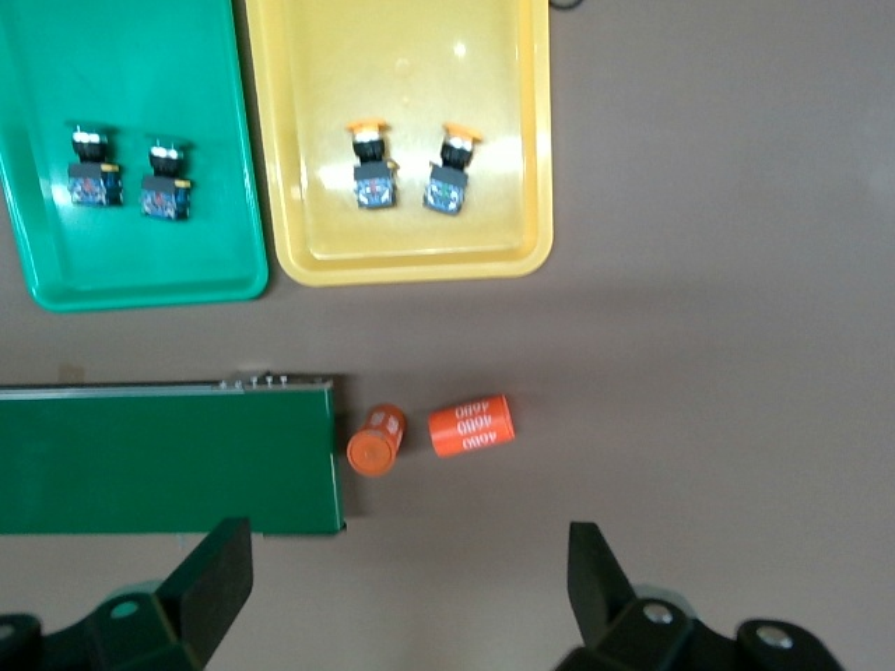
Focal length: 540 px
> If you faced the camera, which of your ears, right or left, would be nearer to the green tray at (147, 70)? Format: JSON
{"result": "right"}
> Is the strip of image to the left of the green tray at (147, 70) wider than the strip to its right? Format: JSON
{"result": "no"}
